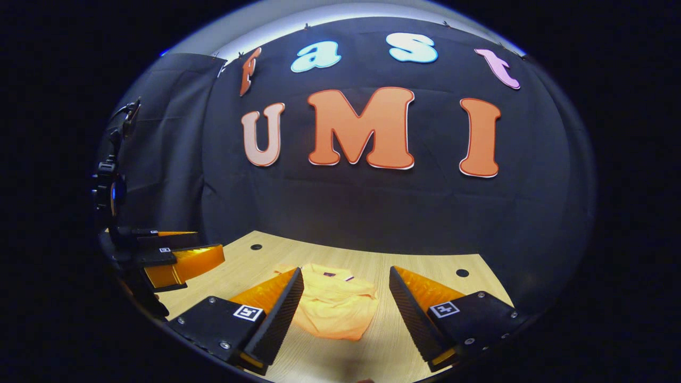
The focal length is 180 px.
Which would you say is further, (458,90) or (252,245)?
(252,245)

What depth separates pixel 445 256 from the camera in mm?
548

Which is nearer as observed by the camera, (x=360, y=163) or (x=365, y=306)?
(x=365, y=306)

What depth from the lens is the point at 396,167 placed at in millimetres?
520

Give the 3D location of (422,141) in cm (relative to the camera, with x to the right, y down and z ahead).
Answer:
(25.4, -19.5, 46.8)

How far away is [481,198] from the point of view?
0.458 metres

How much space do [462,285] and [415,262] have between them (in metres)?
0.213

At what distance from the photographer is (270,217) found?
740 mm

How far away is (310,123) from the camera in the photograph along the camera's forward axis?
55.3cm

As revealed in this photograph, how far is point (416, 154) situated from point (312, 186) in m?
0.390

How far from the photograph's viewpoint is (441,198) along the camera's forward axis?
50.7 cm

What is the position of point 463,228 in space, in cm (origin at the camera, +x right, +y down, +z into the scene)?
(45.9, 13.9, 51.3)

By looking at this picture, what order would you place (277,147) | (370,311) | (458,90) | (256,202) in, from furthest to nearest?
(256,202), (277,147), (458,90), (370,311)

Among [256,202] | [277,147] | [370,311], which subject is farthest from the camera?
[256,202]

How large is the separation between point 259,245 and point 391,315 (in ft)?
1.921

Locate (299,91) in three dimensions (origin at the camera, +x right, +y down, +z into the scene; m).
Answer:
(-0.159, -0.450, 0.522)

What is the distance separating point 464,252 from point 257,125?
1.067 metres

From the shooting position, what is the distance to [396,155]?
50.7 centimetres

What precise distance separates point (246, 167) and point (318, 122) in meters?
0.413

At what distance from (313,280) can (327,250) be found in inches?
8.38

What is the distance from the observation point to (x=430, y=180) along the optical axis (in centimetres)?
50.1

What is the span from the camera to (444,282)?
395 mm

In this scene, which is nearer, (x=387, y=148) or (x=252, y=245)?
(x=387, y=148)
